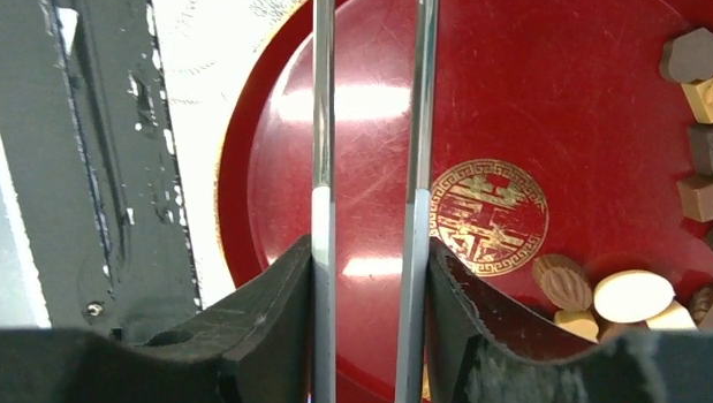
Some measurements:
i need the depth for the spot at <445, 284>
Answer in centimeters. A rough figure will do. 10 centimeters
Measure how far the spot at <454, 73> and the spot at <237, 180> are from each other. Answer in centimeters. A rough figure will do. 14 centimeters
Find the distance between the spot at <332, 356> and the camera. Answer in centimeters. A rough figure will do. 12 centimeters
